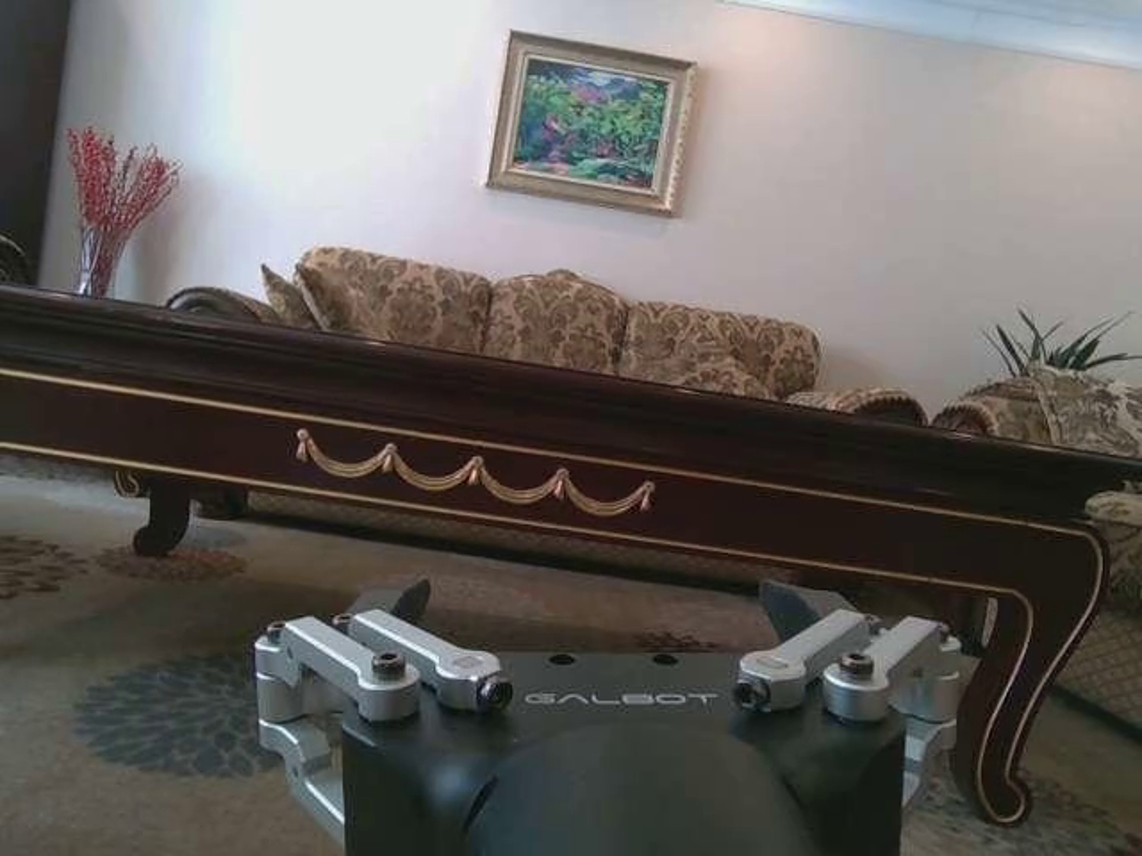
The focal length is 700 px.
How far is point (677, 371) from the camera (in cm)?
248.5
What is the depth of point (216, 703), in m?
0.93
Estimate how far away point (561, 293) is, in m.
2.68
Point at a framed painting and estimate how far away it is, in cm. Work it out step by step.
Pixel: (591, 120)
Edges: (497, 108), (686, 139)
Size in the image = √((686 − 497)² + (139 − 108)²) = 192 px
Actual size ≈ 79.8 cm
Depth = focal length × actual size / size in the image = 700 × 79.8 / 192 = 290.9 cm
